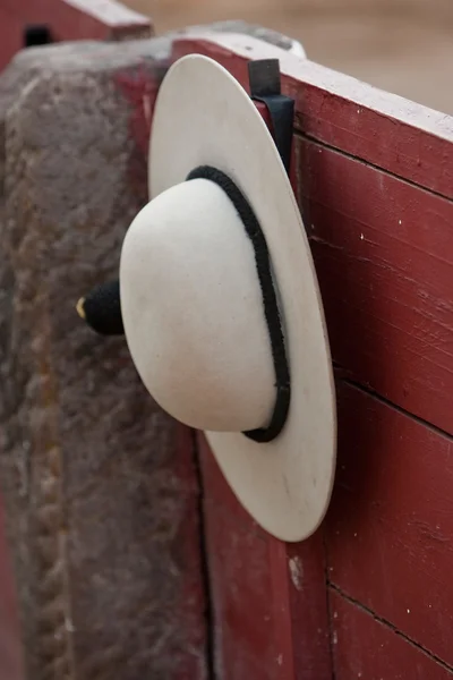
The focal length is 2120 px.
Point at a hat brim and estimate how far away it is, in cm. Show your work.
Position in the image: (264, 180)
Edge pixels: (206, 58), (312, 530)
Size in pixels = √((312 - 206)² + (530 - 58)²) = 484 px
Physical size ≈ 35.5 cm
Distance = focal length × physical size / size in pixels = 2120 × 35.5 / 484 = 155.5 cm
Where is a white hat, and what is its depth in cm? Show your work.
Position in the image: (232, 300)
Edge pixels: (181, 59), (283, 538)
Size in pixels = √((283 - 181)² + (538 - 59)²) = 490 px
Physical size ≈ 35.6 cm
Distance = focal length × physical size / size in pixels = 2120 × 35.6 / 490 = 154.0 cm
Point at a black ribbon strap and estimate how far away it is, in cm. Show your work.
Position in the image: (266, 299)
Edge pixels: (216, 168), (282, 428)
Size in pixels = √((282 - 216)² + (428 - 168)²) = 268 px
Physical size ≈ 19.5 cm
Distance = focal length × physical size / size in pixels = 2120 × 19.5 / 268 = 154.3 cm
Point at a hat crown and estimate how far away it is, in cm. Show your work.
Position in the image: (197, 311)
Edge pixels: (170, 188), (224, 431)
Size in pixels = √((224 - 170)² + (431 - 188)²) = 249 px
Physical size ≈ 18.0 cm
Distance = focal length × physical size / size in pixels = 2120 × 18.0 / 249 = 153.3 cm
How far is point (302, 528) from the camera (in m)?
1.612
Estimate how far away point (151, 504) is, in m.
1.931
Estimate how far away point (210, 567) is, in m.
1.970
